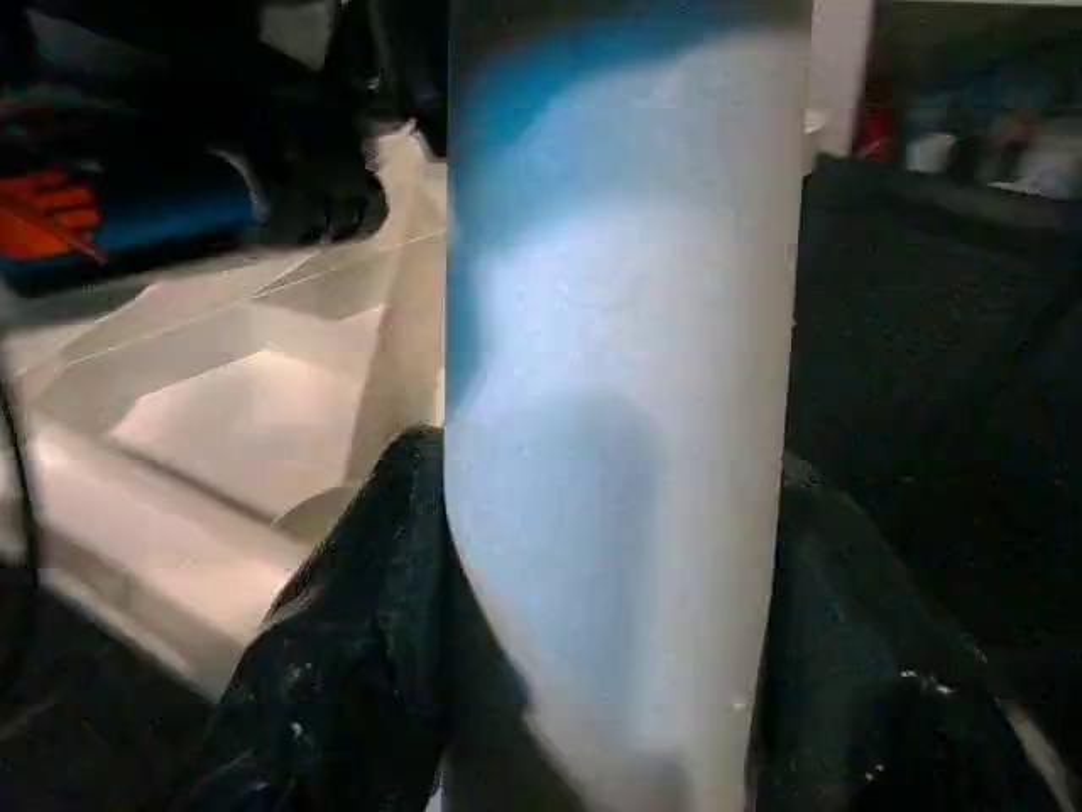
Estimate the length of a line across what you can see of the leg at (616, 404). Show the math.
Real size ≈ 4.1 cm
Opposite edges: (445, 402), (785, 407)
Apparent size = √((785 - 445)² + (407 - 402)²) = 340 px
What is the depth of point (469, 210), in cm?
7.9
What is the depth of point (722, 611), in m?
0.08
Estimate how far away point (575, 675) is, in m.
0.07
